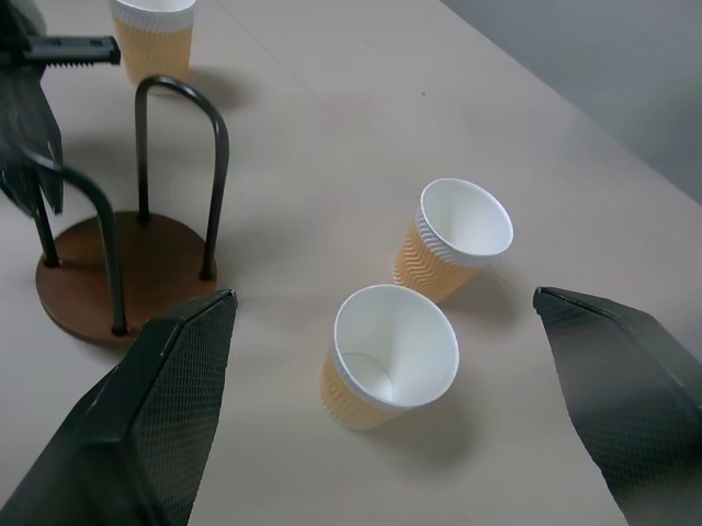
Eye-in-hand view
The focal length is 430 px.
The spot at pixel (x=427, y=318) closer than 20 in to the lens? yes
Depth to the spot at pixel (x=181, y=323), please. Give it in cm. 7.5 cm
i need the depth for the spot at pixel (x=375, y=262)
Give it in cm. 37.7 cm
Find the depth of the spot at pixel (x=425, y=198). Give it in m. 0.328 m
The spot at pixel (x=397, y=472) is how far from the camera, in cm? 27.7 cm
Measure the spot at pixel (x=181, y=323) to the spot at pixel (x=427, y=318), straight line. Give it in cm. 21.5 cm
